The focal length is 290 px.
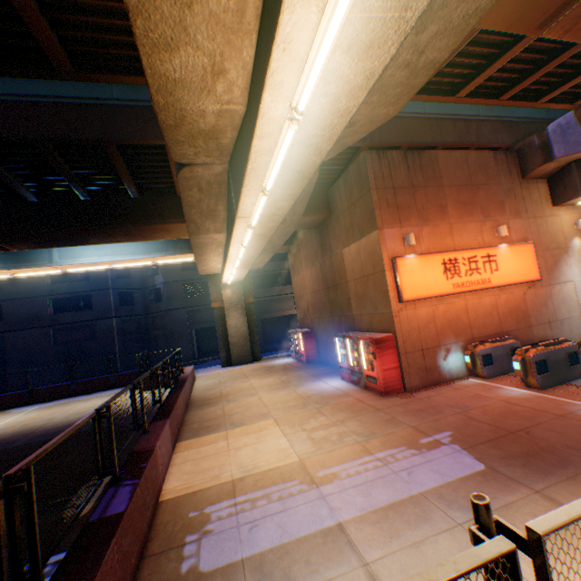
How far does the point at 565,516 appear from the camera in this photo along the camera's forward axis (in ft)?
4.54

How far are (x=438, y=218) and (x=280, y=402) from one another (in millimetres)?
9351

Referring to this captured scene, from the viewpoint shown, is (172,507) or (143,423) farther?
(143,423)

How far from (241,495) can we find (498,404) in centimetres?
709

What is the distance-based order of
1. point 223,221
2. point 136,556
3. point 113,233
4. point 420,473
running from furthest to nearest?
1. point 113,233
2. point 223,221
3. point 420,473
4. point 136,556

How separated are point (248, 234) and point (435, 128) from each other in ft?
29.3

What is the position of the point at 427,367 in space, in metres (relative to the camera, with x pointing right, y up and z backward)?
(4.89, -2.75, -10.40)

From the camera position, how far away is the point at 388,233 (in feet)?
34.8

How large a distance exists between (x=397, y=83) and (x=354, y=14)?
2.30 metres

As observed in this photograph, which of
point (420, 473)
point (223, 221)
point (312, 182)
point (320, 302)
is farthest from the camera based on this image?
point (320, 302)

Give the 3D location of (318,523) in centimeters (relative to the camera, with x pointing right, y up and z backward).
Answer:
(44, -366, -457)

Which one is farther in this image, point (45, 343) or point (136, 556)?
point (45, 343)

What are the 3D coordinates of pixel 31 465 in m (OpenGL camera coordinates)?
(-2.55, -1.72, -2.86)

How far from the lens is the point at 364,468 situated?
5.86m

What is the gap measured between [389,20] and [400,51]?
1428 mm

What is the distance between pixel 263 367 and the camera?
63.4 ft

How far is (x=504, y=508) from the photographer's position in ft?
14.1

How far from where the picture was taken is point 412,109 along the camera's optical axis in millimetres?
11570

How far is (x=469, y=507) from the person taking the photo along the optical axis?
443cm

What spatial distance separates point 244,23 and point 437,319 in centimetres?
1031

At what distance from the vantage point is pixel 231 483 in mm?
6066

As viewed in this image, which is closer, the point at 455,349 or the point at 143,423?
the point at 143,423

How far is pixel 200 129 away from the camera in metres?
5.58
